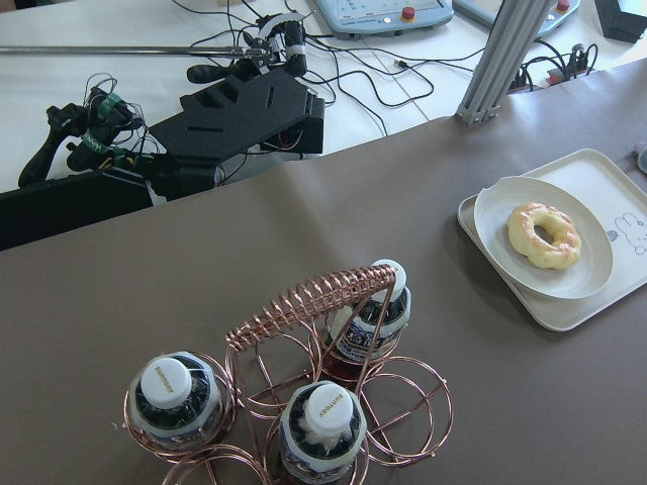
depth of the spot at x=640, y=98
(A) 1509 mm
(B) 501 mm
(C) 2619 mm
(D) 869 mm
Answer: D
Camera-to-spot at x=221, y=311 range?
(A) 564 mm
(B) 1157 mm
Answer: A
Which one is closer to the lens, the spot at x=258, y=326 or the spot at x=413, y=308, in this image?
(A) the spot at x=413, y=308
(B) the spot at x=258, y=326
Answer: B
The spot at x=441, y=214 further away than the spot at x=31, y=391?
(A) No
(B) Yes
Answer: B
